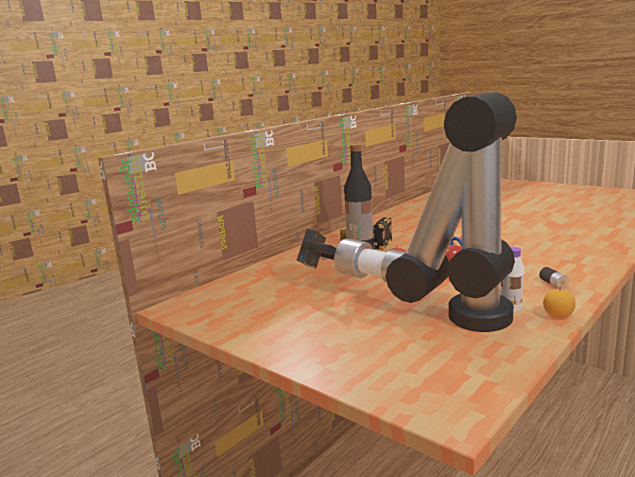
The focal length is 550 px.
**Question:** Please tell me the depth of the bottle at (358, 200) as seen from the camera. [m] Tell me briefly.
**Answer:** 1.50 m.

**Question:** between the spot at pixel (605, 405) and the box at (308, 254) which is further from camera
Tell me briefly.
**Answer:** The spot at pixel (605, 405) sits farther back.

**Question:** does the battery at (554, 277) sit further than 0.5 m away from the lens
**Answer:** Yes

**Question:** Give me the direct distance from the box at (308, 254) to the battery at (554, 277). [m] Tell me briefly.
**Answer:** Roughly 0.56 m.

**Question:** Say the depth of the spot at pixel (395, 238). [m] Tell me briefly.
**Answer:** 1.66 m or so.

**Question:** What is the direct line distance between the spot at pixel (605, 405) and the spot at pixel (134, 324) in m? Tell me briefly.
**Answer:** Roughly 1.73 m in a straight line.

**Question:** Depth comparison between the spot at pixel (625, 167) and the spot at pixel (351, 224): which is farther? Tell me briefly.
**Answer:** The spot at pixel (625, 167), it's more distant.

